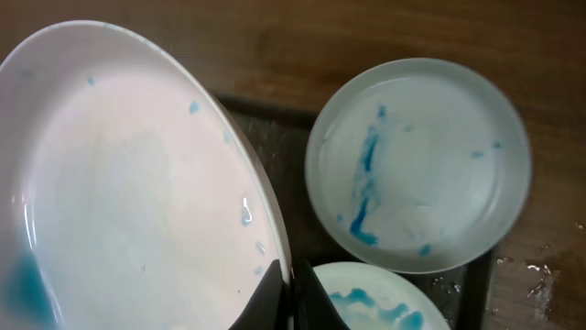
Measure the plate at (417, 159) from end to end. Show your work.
Real span ≈ 19.3 cm
Edges: (306, 165), (530, 165)
Span in pixels = 530 - 306 = 224 px
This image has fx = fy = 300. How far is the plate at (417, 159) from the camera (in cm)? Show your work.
Distance = focal length * real span / span in pixels = 300 * 19.3 / 224 = 25.8 cm
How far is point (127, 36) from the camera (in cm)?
11.9
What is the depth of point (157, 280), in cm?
13.9
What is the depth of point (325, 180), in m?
0.288
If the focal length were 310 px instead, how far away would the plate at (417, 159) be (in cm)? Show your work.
Distance = focal length * real span / span in pixels = 310 * 19.3 / 224 = 26.7 cm
